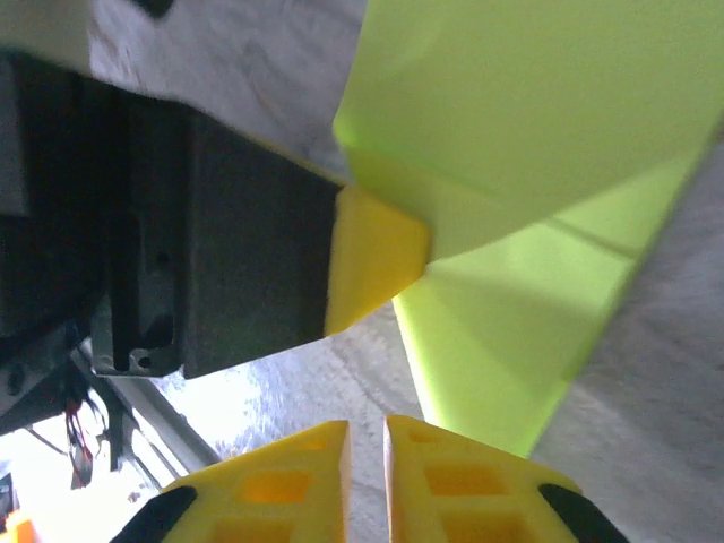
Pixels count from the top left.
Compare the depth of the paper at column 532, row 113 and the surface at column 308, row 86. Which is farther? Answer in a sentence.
I think the surface at column 308, row 86.
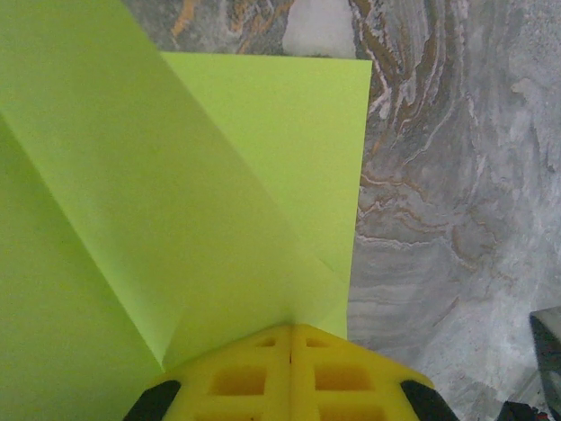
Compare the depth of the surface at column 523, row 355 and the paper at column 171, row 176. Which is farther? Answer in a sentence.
I think the surface at column 523, row 355.
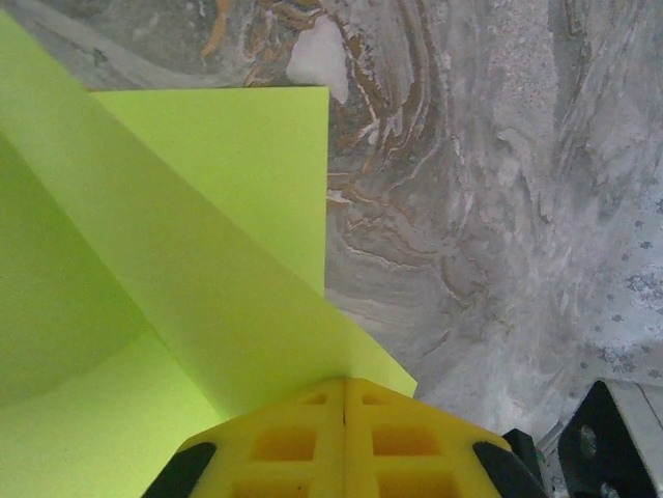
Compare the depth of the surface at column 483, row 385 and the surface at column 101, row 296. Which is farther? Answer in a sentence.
I think the surface at column 483, row 385.
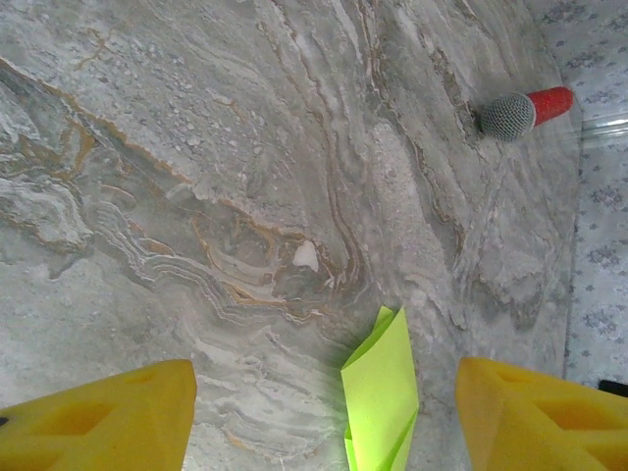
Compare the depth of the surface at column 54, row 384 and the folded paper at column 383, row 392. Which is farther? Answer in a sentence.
I think the folded paper at column 383, row 392.
